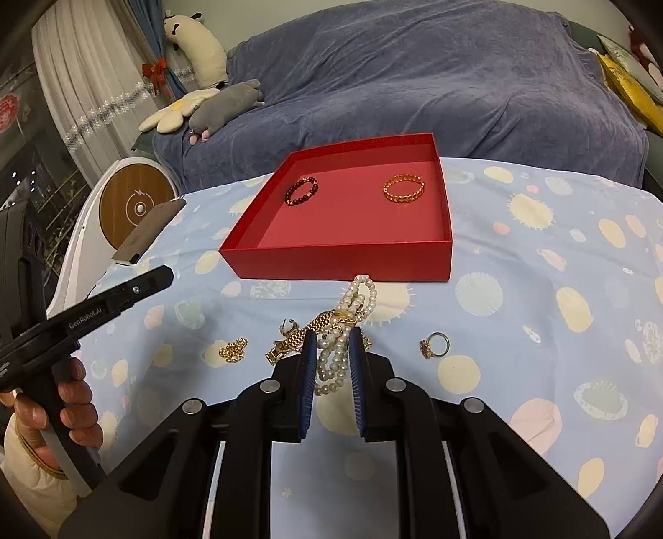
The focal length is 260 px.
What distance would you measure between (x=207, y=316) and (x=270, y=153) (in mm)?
798

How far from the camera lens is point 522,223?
0.235 metres

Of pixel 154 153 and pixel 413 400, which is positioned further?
pixel 154 153

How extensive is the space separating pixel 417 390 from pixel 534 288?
0.197m

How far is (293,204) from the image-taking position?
0.377 m

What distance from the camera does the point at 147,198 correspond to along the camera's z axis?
978 mm

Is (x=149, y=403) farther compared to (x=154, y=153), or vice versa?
(x=154, y=153)

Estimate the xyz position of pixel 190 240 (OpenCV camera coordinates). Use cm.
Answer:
(-25.2, -5.2, 40.8)

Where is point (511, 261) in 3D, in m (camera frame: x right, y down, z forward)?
(0.177, -0.008, 0.209)

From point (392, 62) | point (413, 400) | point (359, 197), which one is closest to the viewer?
point (413, 400)

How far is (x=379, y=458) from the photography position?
0.141 m

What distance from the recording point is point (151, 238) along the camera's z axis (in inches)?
18.55

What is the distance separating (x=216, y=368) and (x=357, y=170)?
346 mm

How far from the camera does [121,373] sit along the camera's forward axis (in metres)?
0.250

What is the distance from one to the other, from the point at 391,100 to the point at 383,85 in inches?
7.52

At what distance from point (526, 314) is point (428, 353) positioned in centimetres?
9.7

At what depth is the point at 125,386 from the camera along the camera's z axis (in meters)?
0.232

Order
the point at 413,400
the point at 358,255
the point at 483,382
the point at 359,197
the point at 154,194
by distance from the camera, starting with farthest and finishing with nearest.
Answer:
the point at 154,194, the point at 359,197, the point at 358,255, the point at 483,382, the point at 413,400

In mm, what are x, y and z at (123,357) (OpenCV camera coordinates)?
(-305, 129, 269)

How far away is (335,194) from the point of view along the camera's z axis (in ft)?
1.203

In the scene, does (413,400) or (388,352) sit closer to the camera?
(413,400)

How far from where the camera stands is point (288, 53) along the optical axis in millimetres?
1049

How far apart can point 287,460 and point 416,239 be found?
0.241 metres
